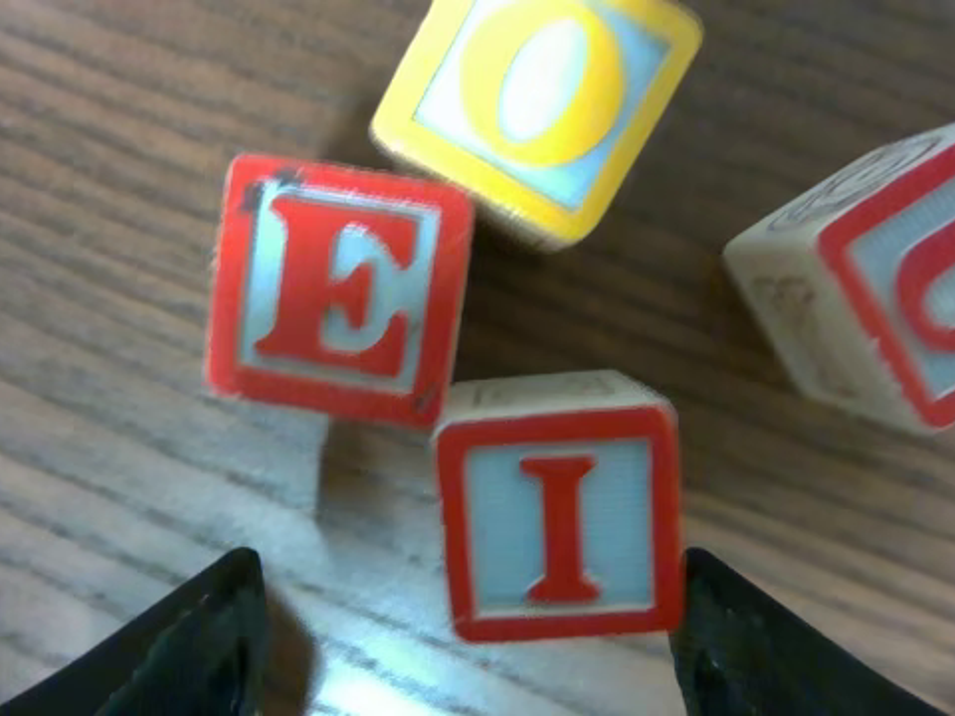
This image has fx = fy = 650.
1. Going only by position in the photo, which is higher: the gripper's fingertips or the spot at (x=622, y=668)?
The gripper's fingertips are higher in the photo.
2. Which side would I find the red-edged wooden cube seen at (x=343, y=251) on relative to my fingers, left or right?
My answer: left.
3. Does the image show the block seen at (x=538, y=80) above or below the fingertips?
The block seen at (x=538, y=80) appears above the fingertips in the image.
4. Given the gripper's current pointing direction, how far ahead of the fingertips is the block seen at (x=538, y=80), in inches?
Close to 0.4 inches.
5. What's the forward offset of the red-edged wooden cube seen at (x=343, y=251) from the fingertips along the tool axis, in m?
Roughly 0.006 meters ahead of the tips.
